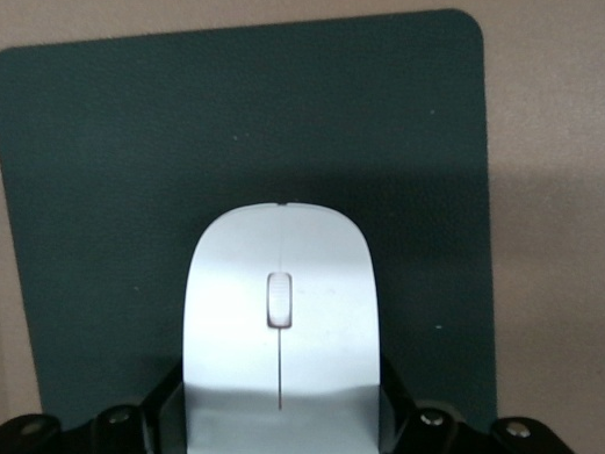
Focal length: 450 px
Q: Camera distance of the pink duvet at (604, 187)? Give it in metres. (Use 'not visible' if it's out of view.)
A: not visible
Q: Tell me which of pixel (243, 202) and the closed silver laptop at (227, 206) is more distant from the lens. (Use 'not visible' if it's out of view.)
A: not visible
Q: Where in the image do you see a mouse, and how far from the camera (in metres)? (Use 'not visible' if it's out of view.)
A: (281, 319), 0.130 m
